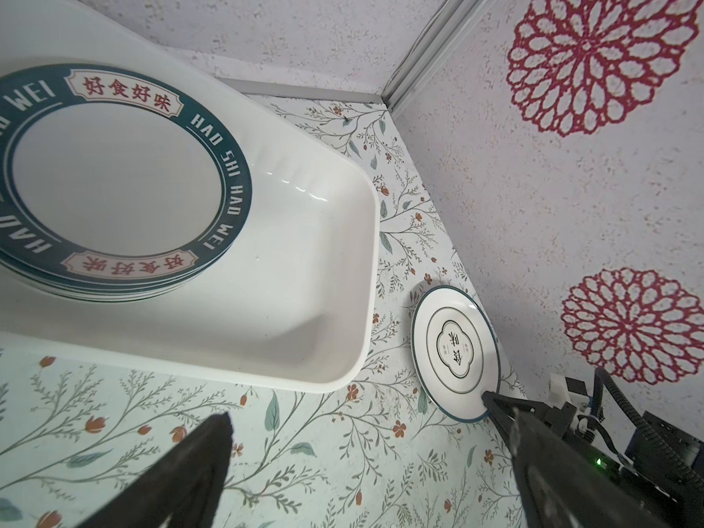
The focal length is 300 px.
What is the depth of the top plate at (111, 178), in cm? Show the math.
True size ≈ 17.6 cm
Opposite edges: (111, 67), (111, 291)
Size in the image = 291 − 67 = 224 px
Depth = focal length × true size ÷ size in the image = 300 × 17.6 ÷ 224 = 23.6 cm
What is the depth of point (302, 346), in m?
0.310
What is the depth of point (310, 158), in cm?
33.2
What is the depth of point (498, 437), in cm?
42.2
